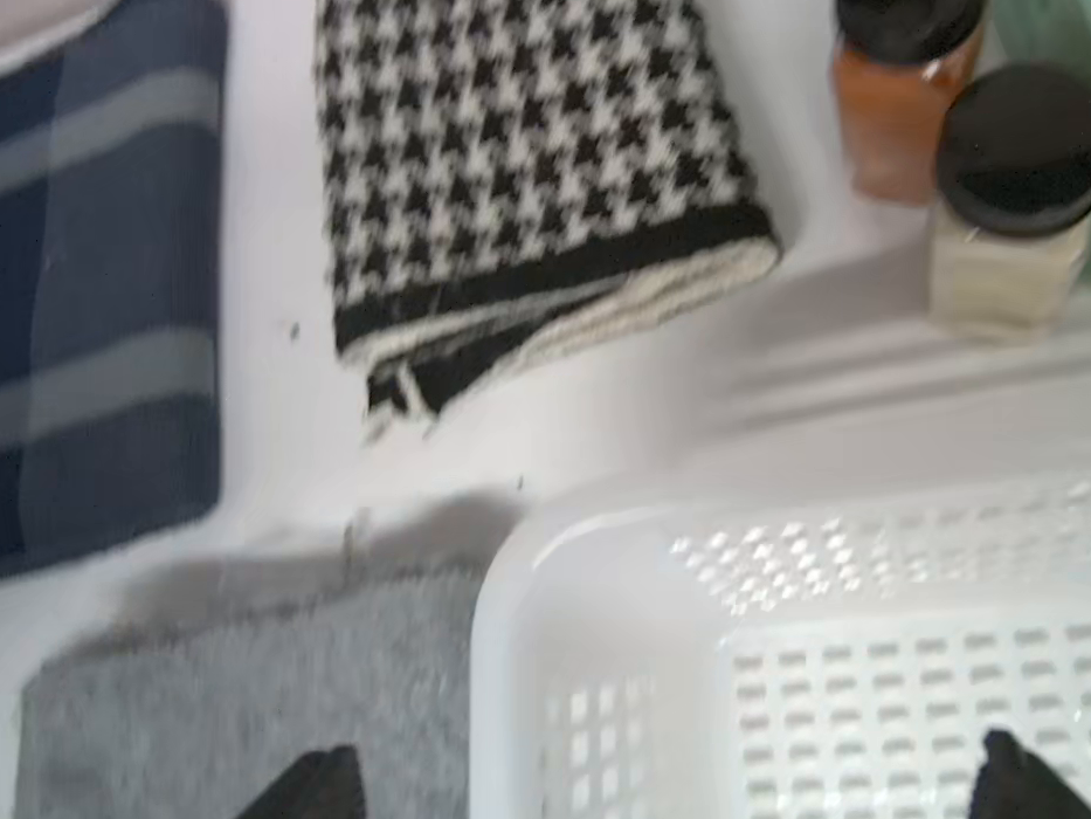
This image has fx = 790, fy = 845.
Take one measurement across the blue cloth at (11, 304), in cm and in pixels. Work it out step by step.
Physical size ≈ 28.7 cm
Edges: (8, 574), (15, 70)
Size in pixels = sqrt((15 - 8)^2 + (574 - 70)^2) = 504 px
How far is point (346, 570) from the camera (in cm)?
34.8
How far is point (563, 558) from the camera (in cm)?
20.8
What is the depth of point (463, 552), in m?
0.334
